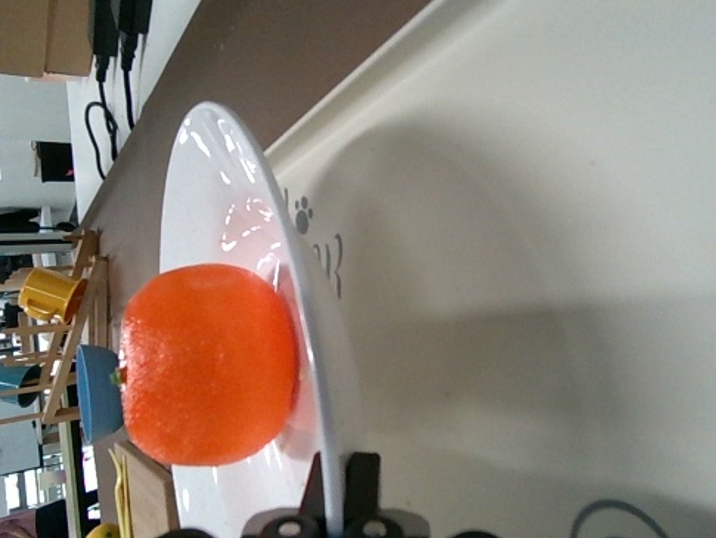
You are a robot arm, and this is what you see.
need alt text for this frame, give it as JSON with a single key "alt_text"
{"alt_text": "Sideways view of an orange fruit on a glossy white dish, with a yellow mug, a blue bowl and black cables in the background."}
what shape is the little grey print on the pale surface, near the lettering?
It's shaped like a paw print.
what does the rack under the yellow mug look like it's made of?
Wood, by the look of it
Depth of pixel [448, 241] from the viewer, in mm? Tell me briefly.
The camera is 199 millimetres from pixel [448, 241].
